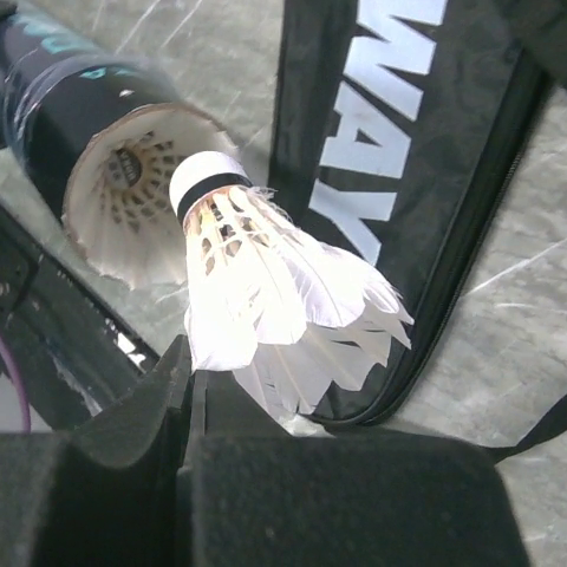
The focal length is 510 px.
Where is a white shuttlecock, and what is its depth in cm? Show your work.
Location: (118, 221)
Opposite edges: (108, 275), (177, 104)
Span in the image = √((177 - 108)² + (275 - 104)²) = 184 px
True span ≈ 6.0 cm
Distance from the camera = focal length · true span / span in the image = 510 · 6.0 / 184 = 16.6 cm
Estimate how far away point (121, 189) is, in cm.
17.3
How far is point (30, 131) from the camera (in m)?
0.181
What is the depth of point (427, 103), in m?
0.280
